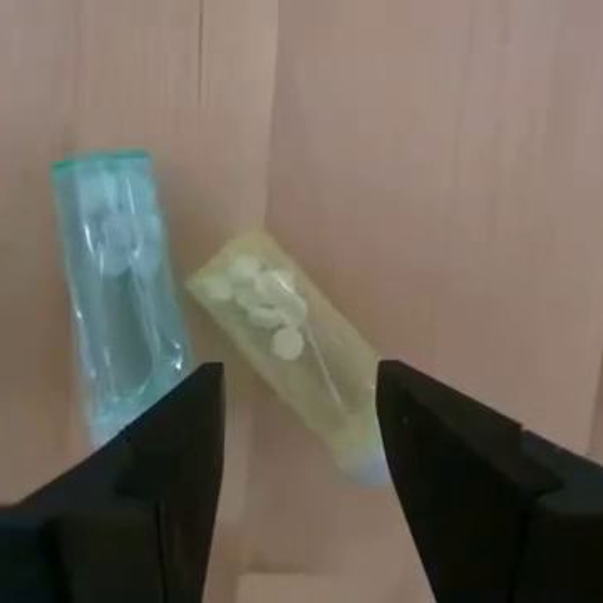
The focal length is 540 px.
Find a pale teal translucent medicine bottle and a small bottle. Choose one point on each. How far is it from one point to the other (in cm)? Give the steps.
Pale teal translucent medicine bottle: pixel (119, 275), depth ≈ 11.5 cm
Small bottle: pixel (302, 344), depth ≈ 12.1 cm
Difference across the image ≈ 4.2 cm
Depth difference = 12.1 − 11.5 = 0.6 cm
Total distance = √(difference across the image² + depth difference²) = √(4.2² + 0.6²) = 4.2 cm
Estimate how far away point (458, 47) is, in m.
0.126
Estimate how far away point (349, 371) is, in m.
0.123
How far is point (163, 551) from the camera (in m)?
0.066
